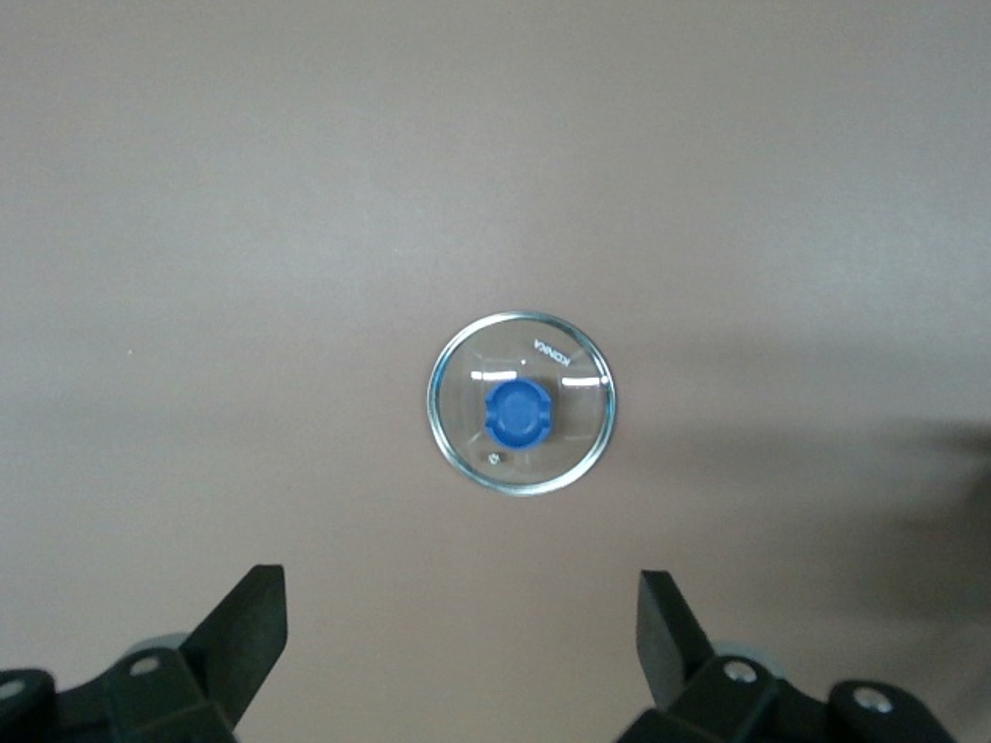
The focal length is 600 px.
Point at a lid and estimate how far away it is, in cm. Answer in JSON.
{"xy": [522, 403], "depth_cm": 50.3}
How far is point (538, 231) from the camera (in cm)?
53.7
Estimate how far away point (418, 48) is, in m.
0.525
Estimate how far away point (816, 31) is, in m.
0.496
